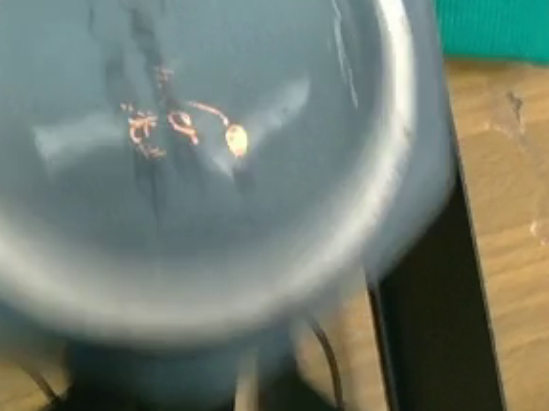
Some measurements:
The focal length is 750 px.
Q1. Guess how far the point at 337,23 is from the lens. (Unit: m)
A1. 0.094 metres

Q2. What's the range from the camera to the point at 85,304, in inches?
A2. 3.3 inches

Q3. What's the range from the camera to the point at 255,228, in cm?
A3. 9.0 centimetres

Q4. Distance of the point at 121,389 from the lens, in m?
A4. 0.103 metres

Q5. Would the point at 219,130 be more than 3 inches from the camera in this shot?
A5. yes

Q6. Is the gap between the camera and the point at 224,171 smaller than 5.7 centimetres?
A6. no

